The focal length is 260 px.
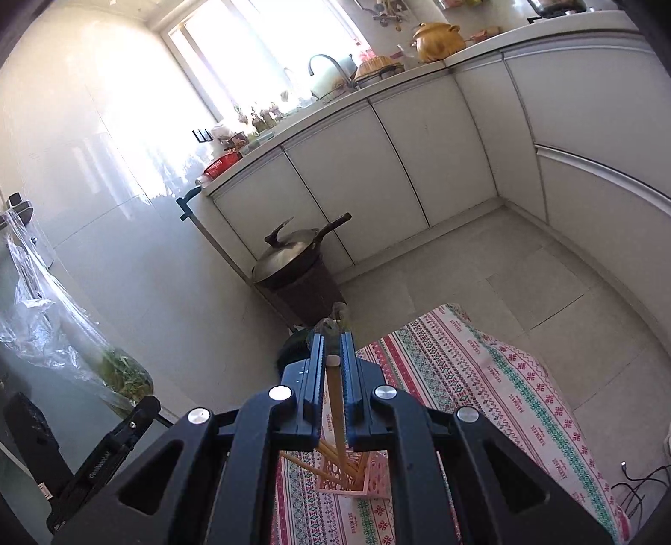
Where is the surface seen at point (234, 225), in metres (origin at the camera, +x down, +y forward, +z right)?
(-0.217, 1.131, -0.459)

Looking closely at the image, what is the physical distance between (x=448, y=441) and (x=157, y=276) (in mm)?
801

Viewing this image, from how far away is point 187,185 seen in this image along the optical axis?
0.944 m

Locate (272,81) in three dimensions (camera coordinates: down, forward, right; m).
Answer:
(-1.194, 1.290, -0.388)

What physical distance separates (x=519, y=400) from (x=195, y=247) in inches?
39.98

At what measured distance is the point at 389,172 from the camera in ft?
3.383

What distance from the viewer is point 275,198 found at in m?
1.079

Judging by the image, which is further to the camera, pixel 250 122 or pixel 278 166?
pixel 250 122

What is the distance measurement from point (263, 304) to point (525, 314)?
3.369 feet

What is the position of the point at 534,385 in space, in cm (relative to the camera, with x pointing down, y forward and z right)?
(17.7, 30.1, 31.6)

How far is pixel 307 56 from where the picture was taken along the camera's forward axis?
1.197 metres

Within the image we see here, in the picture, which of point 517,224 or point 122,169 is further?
point 517,224

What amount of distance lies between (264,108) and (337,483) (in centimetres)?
175.2

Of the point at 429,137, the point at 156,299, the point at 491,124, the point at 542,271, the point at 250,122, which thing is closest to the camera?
the point at 156,299

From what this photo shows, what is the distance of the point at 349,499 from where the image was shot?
0.308 m

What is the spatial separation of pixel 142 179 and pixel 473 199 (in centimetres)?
137.7

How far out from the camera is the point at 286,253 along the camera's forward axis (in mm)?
926

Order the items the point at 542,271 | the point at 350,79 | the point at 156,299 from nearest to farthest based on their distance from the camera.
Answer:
1. the point at 156,299
2. the point at 542,271
3. the point at 350,79

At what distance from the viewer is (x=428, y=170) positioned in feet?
3.347

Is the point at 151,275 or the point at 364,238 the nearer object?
the point at 151,275

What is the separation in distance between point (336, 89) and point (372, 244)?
2.823 feet

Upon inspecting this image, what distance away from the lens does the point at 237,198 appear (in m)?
1.069

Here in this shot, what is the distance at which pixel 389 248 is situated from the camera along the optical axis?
1.228 meters
